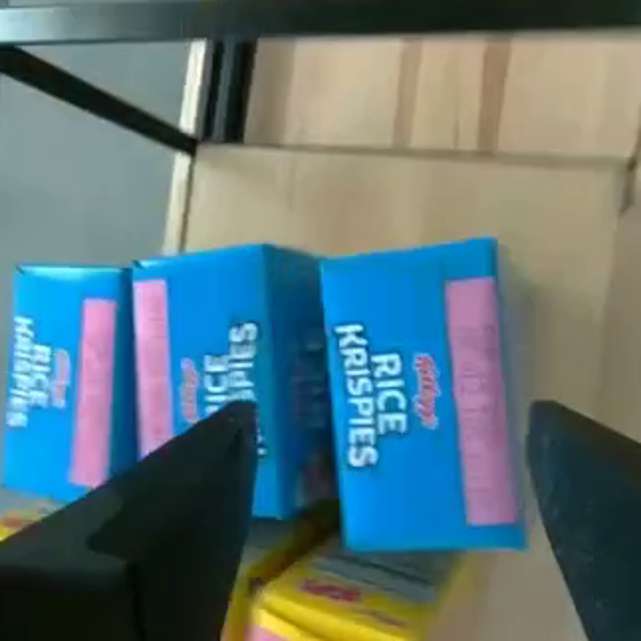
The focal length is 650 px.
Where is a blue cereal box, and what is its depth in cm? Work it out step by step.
Position in the image: (421, 403)
Opposite edges: (406, 251), (435, 548)
Size in the image = √((435 − 406)² + (548 − 251)²) = 298 px
Real size ≈ 6.7 cm
Distance from the camera = focal length × real size / size in the image = 650 × 6.7 / 298 = 14.6 cm
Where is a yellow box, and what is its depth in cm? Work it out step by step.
Position in the image: (346, 610)
Opposite edges: (256, 606), (441, 606)
Size in the image = 441 − 256 = 185 px
Real size ≈ 4.6 cm
Distance from the camera = focal length × real size / size in the image = 650 × 4.6 / 185 = 16.2 cm
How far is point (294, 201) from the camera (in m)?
0.294
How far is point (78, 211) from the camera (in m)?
1.501
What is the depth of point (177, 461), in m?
0.079
